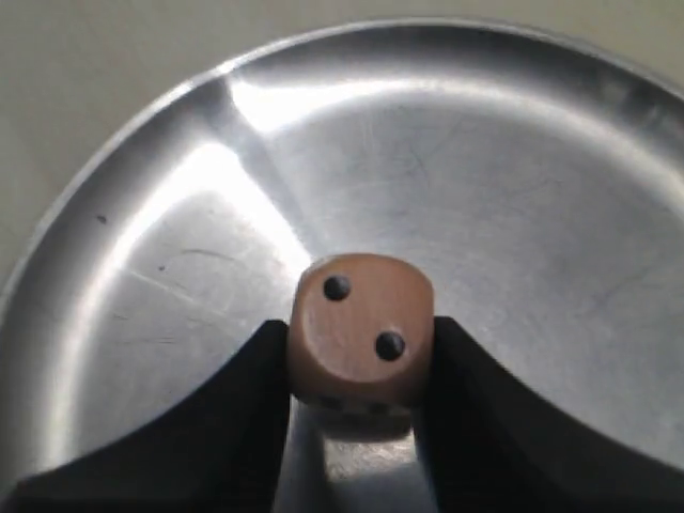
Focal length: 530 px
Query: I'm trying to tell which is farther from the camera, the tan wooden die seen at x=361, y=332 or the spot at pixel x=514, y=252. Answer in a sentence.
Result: Depth comparison of the tan wooden die seen at x=361, y=332 and the spot at pixel x=514, y=252: the farther is the spot at pixel x=514, y=252.
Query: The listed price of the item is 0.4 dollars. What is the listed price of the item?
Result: The listed price of the item is 0.4 dollars.
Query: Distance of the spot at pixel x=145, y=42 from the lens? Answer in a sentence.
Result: The z-distance from the camera to the spot at pixel x=145, y=42 is 21.6 cm.
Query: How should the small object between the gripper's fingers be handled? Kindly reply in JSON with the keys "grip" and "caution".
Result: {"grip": "Hold it gently by two opposite flat sides.", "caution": "Avoid gripping the rounded corners, as it may slip."}
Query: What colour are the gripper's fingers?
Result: Black
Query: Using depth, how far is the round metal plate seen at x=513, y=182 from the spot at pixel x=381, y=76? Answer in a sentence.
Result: Going straight from the round metal plate seen at x=513, y=182 to the spot at pixel x=381, y=76 covers 5.7 cm.
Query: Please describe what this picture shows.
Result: A tan die with dark pips is positioned between two dark gripper fingers above a round, shiny metal plate resting on a pale surface.
